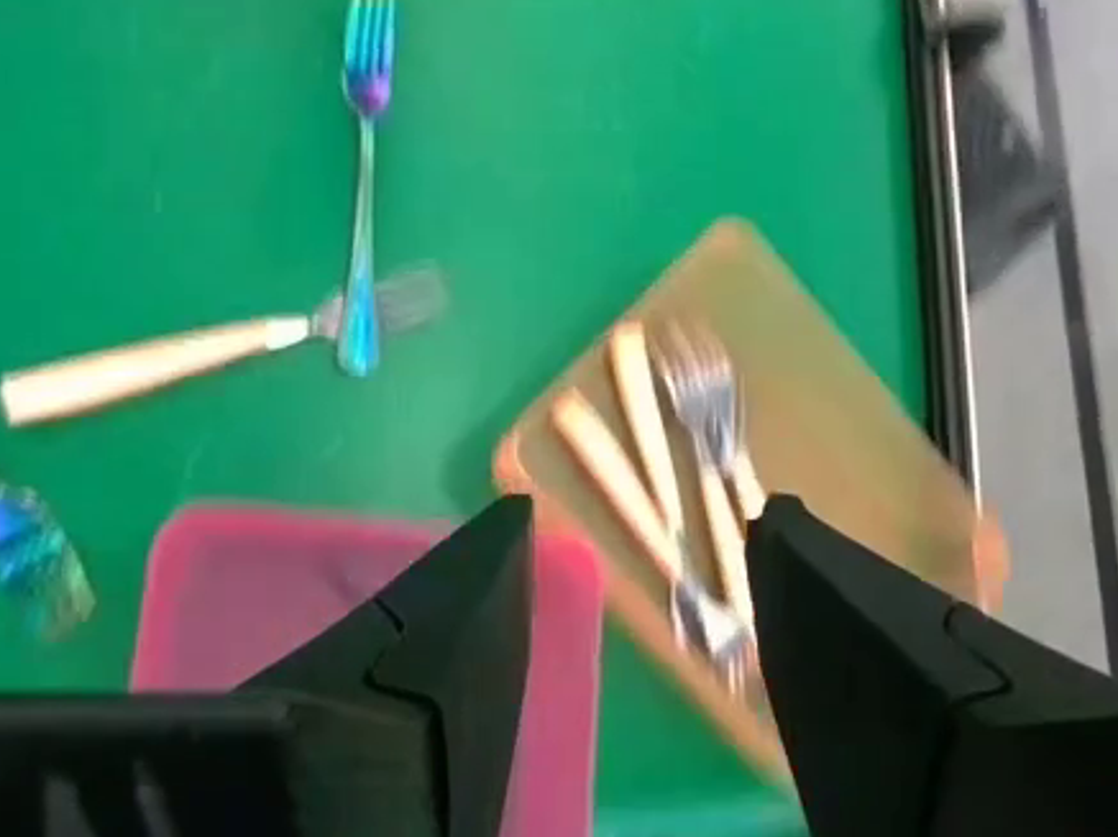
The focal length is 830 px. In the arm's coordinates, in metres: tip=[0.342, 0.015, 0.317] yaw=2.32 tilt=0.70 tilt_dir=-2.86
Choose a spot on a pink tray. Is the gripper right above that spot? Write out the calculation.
Pink tray: pixel (264, 574)
Spot straight below the gripper: (349, 587)
Gap right in the picture ≈ -0.039 m
Gap up in the picture ≈ 0.005 m
Picture right, in the arm's axes = (cos(yaw), sin(yaw)) = (cos(2.32), sin(2.32)) = (-0.681, 0.732)
Picture up, in the arm's axes = (-sin(yaw), cos(yaw)) = (-0.732, -0.681)
Move = gap right * picture right + gap up * picture up = -0.039 * (-0.681, 0.732) + 0.005 * (-0.732, -0.681) = (0.023, -0.032) m
New position = tip + move = (0.342, 0.015) + (0.023, -0.032) = (0.365, -0.017) m
Distance to move = sqrt(0.023^2 + (-0.032)^2) = 0.039 m
Lined up (within 0.02 m)? 0.039 >= 0.02, so no
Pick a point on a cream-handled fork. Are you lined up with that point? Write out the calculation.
Cream-handled fork: pixel (78, 385)
Spot straight below the gripper: (349, 587)
Gap right in the picture ≈ -0.125 m
Gap up in the picture ≈ 0.085 m
Picture right, in the arm's axes = (cos(yaw), sin(yaw)) = (cos(2.32), sin(2.32)) = (-0.681, 0.732)
Picture up, in the arm's axes = (-sin(yaw), cos(yaw)) = (-0.732, -0.681)
Move = gap right * picture right + gap up * picture up = -0.125 * (-0.681, 0.732) + 0.085 * (-0.732, -0.681) = (0.023, -0.149) m
New position = tip + move = (0.342, 0.015) + (0.023, -0.149) = (0.365, -0.134) m
Distance to move = sqrt(0.023^2 + (-0.149)^2) = 0.151 m
Lined up (within 0.02 m)? 0.151 >= 0.02, so no
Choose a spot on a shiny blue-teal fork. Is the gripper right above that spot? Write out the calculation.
Shiny blue-teal fork: pixel (367, 37)
Spot straight below the gripper: (349, 587)
Gap right in the picture ≈ -0.011 m, after correcting for the viewing angle (in raw pixels, the point is right of the landing spot)
Gap up in the picture ≈ 0.295 m
Picture right, in the arm's axes = (cos(yaw), sin(yaw)) = (cos(2.32), sin(2.32)) = (-0.681, 0.732)
Picture up, in the arm's axes = (-sin(yaw), cos(yaw)) = (-0.732, -0.681)
Move = gap right * picture right + gap up * picture up = -0.011 * (-0.681, 0.732) + 0.295 * (-0.732, -0.681) = (-0.208, -0.209) m
New position = tip + move = (0.342, 0.015) + (-0.208, -0.209) = (0.134, -0.194) m
Distance to move = sqrt((-0.208)^2 + (-0.209)^2) = 0.295 m
Lined up (within 0.02 m)? 0.295 >= 0.02, so no
